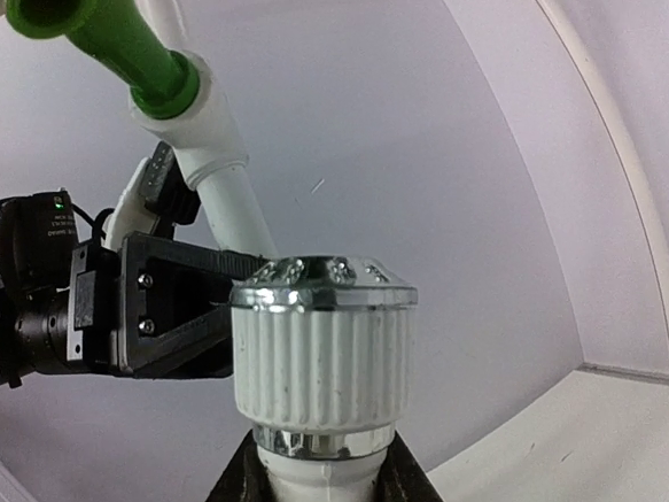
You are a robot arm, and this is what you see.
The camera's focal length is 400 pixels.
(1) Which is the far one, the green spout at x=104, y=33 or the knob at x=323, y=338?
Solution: The green spout.
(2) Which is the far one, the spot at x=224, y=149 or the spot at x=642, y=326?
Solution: The spot at x=642, y=326.
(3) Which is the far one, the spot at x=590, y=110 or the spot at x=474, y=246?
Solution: The spot at x=474, y=246.
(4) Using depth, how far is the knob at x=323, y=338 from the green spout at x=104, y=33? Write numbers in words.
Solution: One hundred millimetres.
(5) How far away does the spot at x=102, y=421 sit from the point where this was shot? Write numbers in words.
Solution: Four hundred forty-five millimetres.
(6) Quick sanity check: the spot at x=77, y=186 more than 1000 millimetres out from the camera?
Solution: No.
